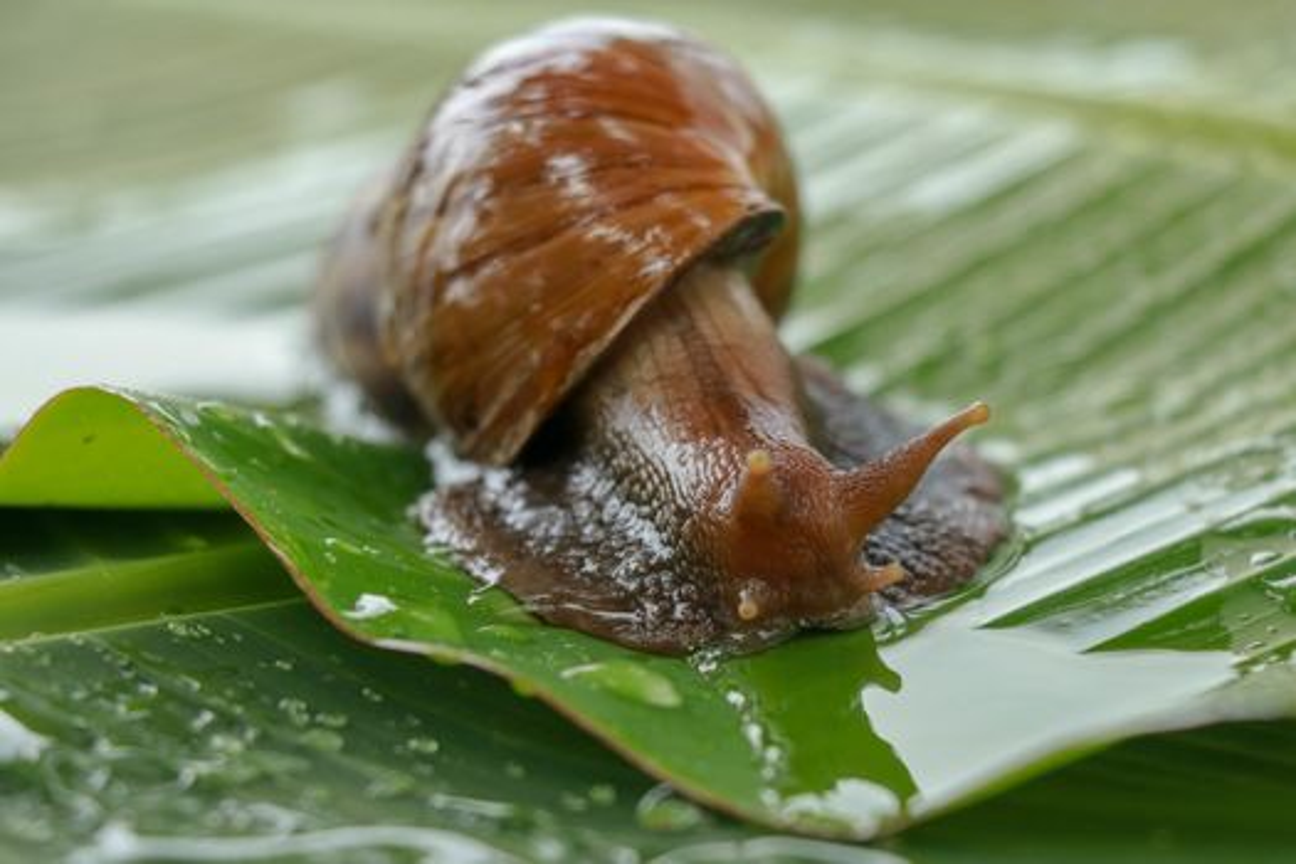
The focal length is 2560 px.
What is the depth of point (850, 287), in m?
0.310
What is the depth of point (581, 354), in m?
0.240
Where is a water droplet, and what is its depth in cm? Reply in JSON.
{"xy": [628, 682], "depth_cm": 20.4}
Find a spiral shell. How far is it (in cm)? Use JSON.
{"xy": [554, 223], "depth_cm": 24.2}
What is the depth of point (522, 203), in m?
0.244
